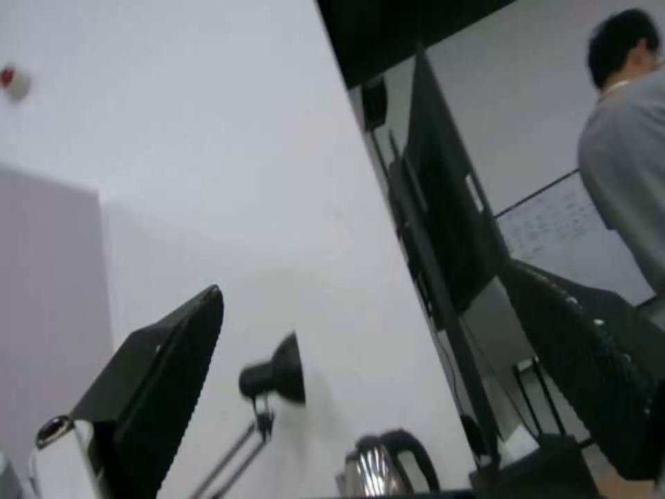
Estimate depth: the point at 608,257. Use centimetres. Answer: 267.8 cm
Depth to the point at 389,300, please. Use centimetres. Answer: 93.5 cm
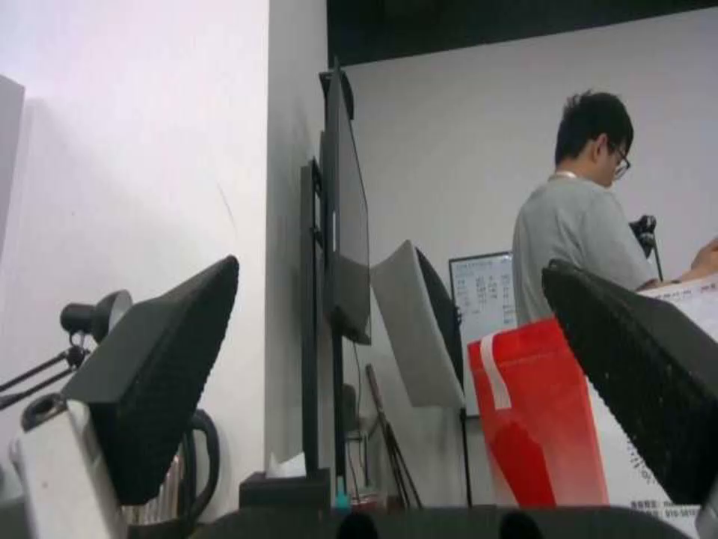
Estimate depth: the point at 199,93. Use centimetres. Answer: 121.0 cm
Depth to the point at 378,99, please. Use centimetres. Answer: 374.5 cm
